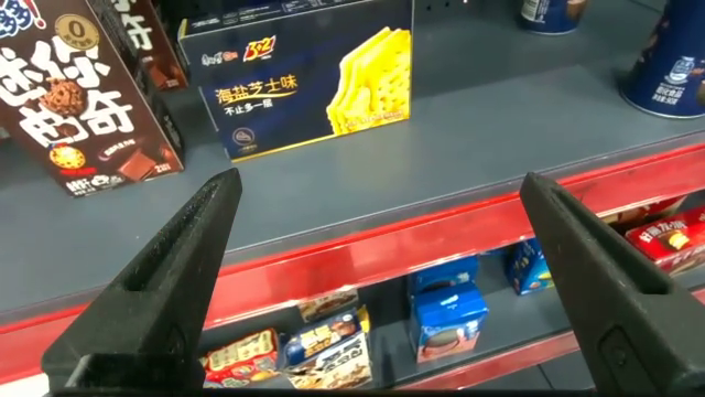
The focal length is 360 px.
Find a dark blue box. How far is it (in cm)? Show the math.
Position in the image: (308, 82)
Edges: (201, 92), (412, 47)
Span in pixels = √((412 − 201)² + (92 − 47)²) = 216 px
True span ≈ 15.7 cm
Depth = focal length × true span ÷ span in pixels = 360 × 15.7 ÷ 216 = 26.2 cm
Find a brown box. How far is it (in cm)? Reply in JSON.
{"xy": [76, 99], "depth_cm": 23.2}
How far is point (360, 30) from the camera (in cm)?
25.1
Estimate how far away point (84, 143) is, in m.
0.25
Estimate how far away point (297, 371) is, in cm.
43.5
